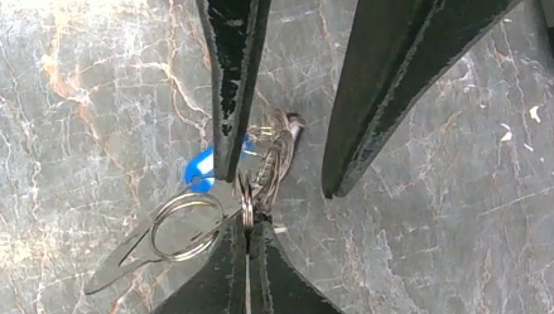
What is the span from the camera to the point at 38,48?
0.980ft

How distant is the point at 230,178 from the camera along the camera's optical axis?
134 mm

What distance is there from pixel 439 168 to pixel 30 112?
0.816ft

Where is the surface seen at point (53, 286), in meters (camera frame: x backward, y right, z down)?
(-0.303, -0.128, 0.074)

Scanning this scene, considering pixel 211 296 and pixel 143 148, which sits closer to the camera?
pixel 211 296

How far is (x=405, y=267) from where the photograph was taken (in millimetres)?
349

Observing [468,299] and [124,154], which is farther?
[468,299]

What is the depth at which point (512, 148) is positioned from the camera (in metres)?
0.36

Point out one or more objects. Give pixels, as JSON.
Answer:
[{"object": "thin silver wire keyring", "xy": [182, 227]}]

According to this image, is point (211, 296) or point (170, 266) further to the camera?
point (170, 266)

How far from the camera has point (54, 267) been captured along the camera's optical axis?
303mm

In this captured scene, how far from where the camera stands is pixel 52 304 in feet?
0.99

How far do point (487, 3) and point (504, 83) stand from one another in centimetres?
29.4

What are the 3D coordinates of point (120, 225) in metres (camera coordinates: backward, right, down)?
(-0.310, -0.091, 0.039)

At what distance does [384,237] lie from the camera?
34.5 cm

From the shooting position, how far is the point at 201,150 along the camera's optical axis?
31.9 centimetres

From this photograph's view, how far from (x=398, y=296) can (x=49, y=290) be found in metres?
0.21
